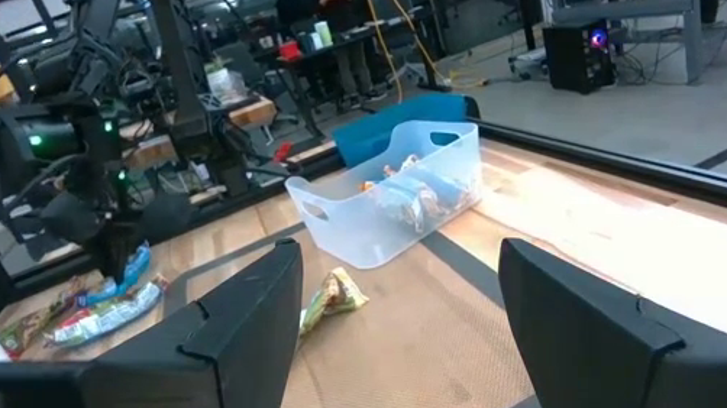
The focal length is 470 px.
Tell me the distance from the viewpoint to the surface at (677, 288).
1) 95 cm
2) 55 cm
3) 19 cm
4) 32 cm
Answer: 4
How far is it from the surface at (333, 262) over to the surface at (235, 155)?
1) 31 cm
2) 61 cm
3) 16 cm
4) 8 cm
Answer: 1
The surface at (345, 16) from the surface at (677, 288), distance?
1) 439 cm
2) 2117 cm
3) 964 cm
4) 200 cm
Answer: 1
